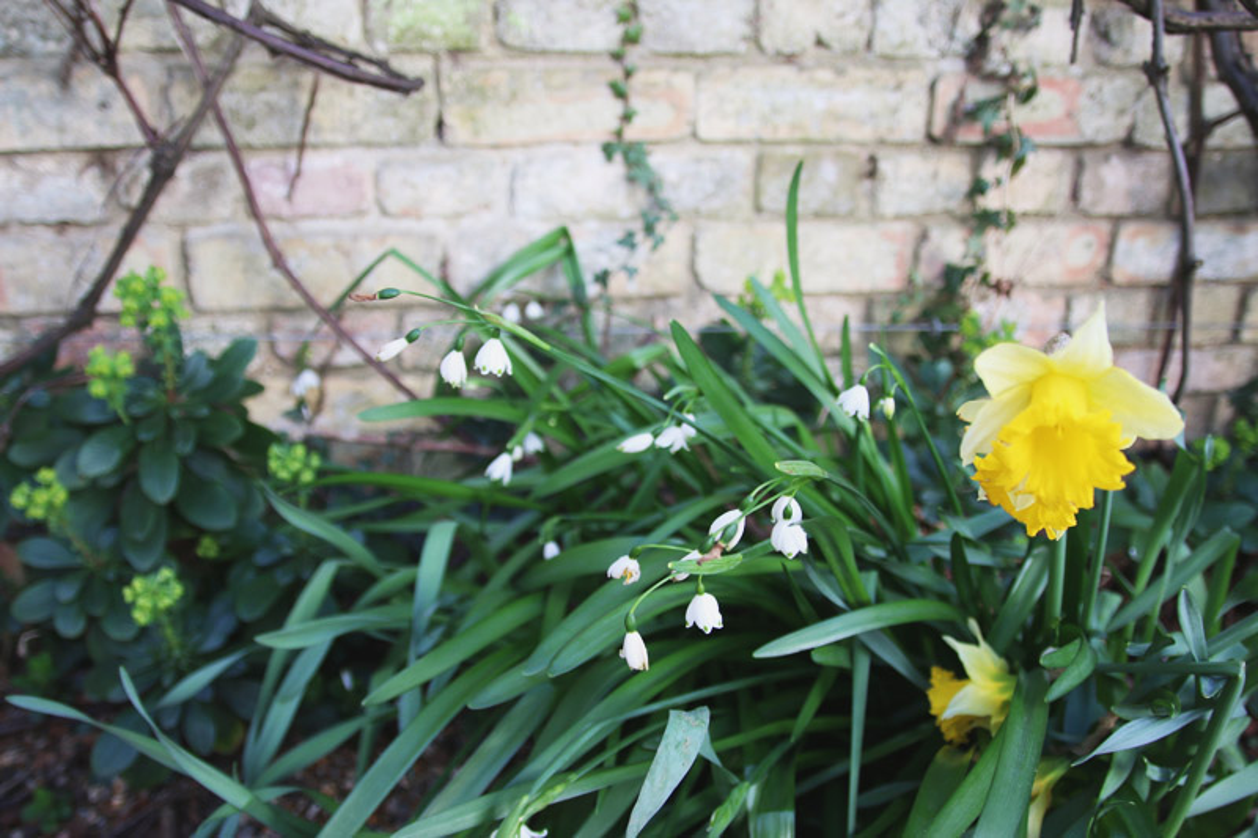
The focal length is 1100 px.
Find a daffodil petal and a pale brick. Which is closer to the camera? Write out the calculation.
Daffodil petal: at (1136, 406), depth: about 46.8 cm
Pale brick: at (308, 257), depth: about 90.9 cm
Compare the depths: 46.8 < 90.9
Closer to the camera: daffodil petal
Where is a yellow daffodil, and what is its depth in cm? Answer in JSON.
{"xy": [1059, 426], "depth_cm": 47.4}
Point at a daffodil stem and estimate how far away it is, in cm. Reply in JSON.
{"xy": [1096, 563], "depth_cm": 57.8}
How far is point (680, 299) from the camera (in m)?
0.965
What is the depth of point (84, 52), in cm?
83.5
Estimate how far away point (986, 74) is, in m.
0.924
